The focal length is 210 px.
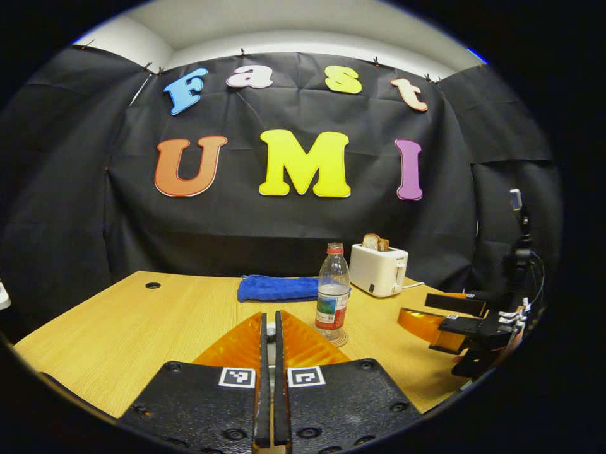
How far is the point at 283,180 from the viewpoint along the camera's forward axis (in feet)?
2.34

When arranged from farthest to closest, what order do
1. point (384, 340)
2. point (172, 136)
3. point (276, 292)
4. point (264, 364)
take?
1. point (172, 136)
2. point (276, 292)
3. point (384, 340)
4. point (264, 364)

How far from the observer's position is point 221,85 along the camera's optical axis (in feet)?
2.25

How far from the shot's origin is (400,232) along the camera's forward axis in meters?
0.79

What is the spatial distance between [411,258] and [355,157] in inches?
20.82

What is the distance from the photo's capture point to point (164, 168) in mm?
643

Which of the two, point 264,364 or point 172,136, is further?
point 172,136

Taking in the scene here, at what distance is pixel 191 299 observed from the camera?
452 mm

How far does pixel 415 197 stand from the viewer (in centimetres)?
76.1

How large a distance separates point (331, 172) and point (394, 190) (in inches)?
10.69

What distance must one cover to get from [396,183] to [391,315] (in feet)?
1.85

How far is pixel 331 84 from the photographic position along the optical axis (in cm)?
74.0

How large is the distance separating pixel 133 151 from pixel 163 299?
29.43 inches

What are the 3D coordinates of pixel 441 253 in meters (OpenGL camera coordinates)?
(0.646, -0.131, -0.763)

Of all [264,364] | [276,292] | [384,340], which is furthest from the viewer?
[276,292]

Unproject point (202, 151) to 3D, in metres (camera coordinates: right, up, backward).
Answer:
(-0.383, 0.349, -0.675)

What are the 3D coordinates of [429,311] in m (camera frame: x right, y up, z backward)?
(0.375, -0.263, -0.448)

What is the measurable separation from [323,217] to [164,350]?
65.3 centimetres

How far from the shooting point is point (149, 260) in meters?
0.65

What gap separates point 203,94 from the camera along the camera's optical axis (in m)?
0.67

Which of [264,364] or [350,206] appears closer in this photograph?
[264,364]

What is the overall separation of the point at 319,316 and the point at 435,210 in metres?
0.77

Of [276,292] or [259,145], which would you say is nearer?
[276,292]
